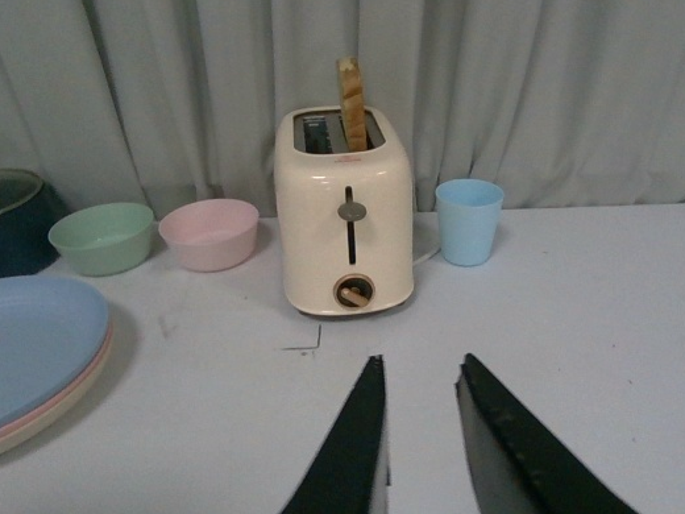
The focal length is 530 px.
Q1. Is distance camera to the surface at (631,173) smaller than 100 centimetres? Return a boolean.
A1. true

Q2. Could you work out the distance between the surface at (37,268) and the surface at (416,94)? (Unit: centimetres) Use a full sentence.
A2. The real-world distance between the surface at (37,268) and the surface at (416,94) is approximately 50.0 centimetres.

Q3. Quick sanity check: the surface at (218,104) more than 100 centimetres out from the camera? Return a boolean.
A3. false

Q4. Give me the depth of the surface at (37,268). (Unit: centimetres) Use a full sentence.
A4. Looking through the camera, the surface at (37,268) is about 63.6 centimetres away.

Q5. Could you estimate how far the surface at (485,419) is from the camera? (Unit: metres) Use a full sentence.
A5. The distance between the lens and the surface at (485,419) is 0.084 metres.

